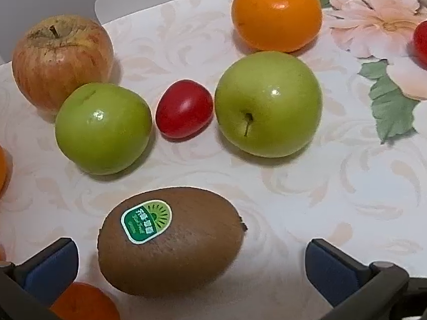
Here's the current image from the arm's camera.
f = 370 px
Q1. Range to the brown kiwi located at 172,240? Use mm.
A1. 146

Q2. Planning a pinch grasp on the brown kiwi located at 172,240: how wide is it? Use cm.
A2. 6.5

